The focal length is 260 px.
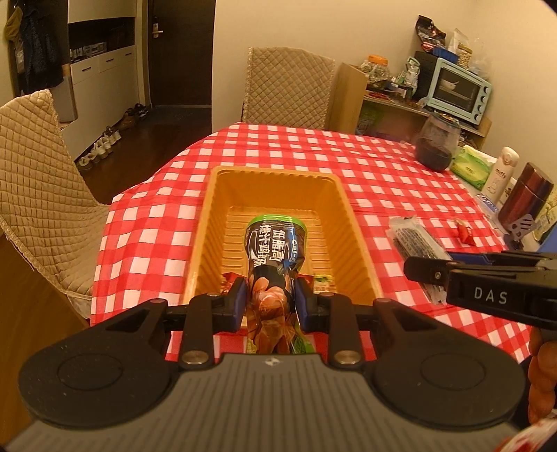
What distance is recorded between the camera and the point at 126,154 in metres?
2.003

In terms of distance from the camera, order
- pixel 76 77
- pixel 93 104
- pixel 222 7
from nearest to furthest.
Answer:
pixel 222 7 < pixel 76 77 < pixel 93 104

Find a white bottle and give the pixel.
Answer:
(501,174)

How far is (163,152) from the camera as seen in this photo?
2039 millimetres

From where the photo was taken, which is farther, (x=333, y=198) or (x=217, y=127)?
(x=217, y=127)

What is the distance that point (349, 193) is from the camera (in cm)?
52.0

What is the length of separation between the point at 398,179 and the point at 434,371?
0.626m

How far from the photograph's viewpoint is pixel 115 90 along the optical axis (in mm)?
2093

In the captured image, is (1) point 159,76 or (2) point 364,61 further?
(1) point 159,76

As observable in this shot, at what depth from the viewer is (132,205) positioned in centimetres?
43.0

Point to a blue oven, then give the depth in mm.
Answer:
(460,90), 1057 mm

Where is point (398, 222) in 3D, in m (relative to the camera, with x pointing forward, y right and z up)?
(0.210, 0.113, -0.002)

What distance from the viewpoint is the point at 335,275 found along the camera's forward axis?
14.02 inches

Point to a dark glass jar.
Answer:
[437, 144]

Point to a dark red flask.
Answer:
[526,195]

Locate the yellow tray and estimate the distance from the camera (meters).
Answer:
[216, 195], 0.379 meters

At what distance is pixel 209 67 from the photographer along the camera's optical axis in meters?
2.581

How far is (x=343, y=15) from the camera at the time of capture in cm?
107.3

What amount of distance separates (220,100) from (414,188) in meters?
1.254

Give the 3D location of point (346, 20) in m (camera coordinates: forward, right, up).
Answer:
(1.090, 0.420, 1.114)

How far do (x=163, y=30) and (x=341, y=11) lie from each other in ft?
7.570

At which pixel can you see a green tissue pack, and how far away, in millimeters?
[473, 167], 641 millimeters

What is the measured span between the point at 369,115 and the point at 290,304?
1574 millimetres
